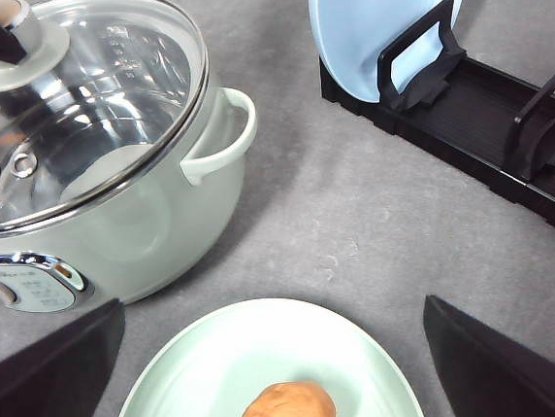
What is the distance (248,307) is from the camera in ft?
1.057

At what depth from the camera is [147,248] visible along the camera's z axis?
298 millimetres

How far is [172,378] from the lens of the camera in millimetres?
315

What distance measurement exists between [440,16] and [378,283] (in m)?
0.256

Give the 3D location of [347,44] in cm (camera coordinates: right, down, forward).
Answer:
(6.3, -14.7, 39.3)

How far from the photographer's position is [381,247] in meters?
0.363

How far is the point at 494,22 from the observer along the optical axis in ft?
1.634

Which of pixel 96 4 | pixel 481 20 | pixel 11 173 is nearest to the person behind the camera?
pixel 96 4

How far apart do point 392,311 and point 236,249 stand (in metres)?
0.138

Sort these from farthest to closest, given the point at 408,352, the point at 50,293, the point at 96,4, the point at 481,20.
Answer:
the point at 481,20 > the point at 96,4 > the point at 408,352 > the point at 50,293

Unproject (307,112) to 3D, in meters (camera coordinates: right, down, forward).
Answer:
(0.031, -0.101, 0.460)

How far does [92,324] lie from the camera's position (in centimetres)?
10.4

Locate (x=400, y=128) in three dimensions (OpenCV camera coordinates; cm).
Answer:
(11.6, -7.5, 41.7)

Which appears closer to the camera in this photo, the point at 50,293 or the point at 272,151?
the point at 50,293

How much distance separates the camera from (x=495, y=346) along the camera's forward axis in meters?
0.094

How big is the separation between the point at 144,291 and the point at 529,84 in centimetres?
38.7

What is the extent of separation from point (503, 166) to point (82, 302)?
0.336m

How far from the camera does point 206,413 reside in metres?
0.306

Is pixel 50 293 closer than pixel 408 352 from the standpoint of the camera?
Yes

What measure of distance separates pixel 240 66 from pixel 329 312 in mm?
326

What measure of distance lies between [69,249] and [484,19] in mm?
493

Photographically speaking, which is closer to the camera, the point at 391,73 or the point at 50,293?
the point at 50,293

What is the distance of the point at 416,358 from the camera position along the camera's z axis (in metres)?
0.312
